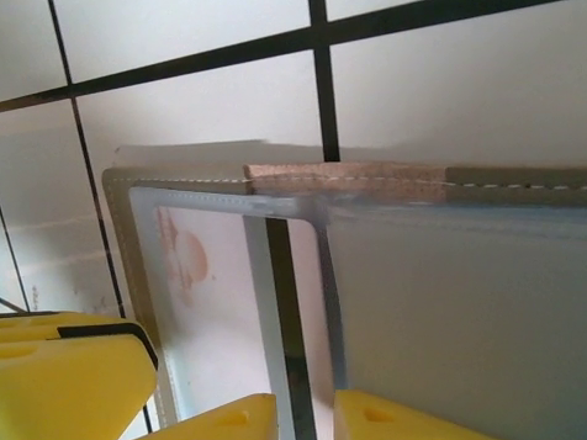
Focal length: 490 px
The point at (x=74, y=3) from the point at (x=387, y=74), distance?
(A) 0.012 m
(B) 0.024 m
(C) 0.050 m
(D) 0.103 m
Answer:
(D)
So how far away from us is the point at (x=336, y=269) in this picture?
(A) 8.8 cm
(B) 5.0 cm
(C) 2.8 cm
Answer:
(A)
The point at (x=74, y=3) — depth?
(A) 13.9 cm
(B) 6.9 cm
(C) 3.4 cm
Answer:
(A)
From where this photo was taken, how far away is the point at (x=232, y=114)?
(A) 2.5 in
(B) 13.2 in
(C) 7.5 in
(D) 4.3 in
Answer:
(D)
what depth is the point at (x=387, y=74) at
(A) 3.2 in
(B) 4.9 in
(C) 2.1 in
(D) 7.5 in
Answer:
(A)
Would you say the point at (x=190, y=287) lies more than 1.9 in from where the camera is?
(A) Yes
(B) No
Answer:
(A)
